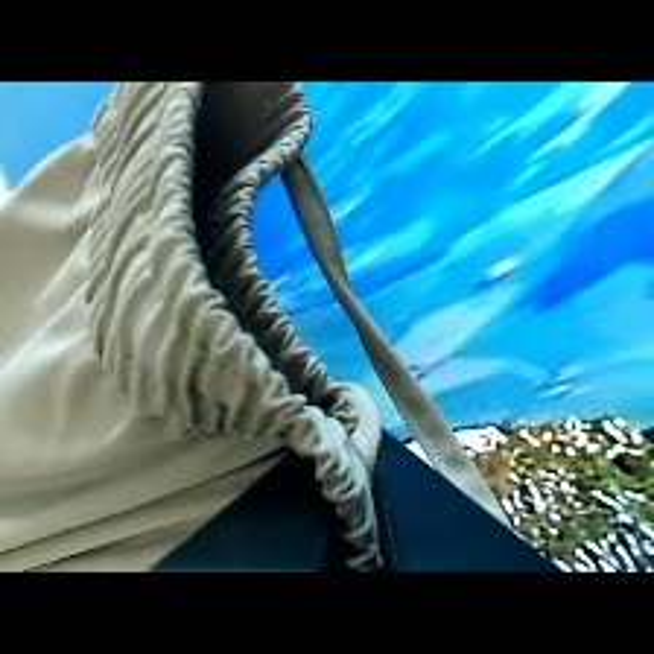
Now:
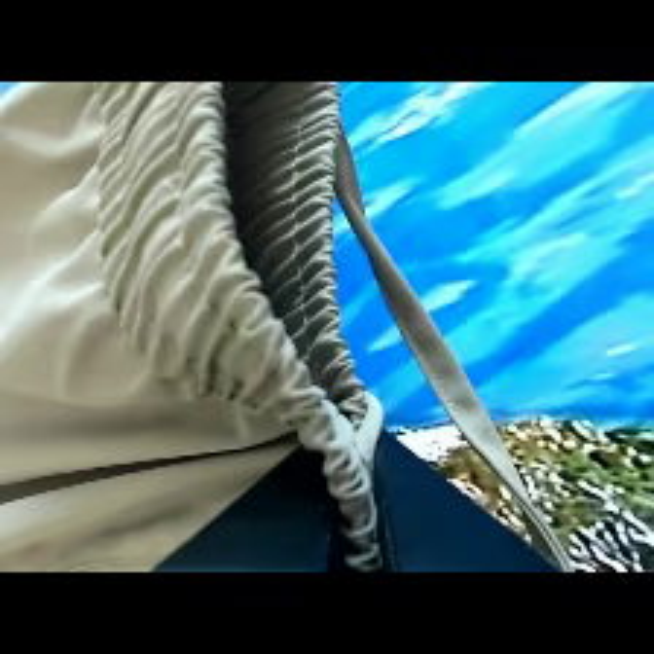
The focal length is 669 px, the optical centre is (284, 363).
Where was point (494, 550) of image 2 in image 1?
on the gripper
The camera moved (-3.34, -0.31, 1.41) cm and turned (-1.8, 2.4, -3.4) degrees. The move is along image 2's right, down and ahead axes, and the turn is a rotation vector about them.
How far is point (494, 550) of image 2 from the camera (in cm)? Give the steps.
Same point in image 1: it moves with the camera, so can't triangulate
Depth ≈ 10.2 cm
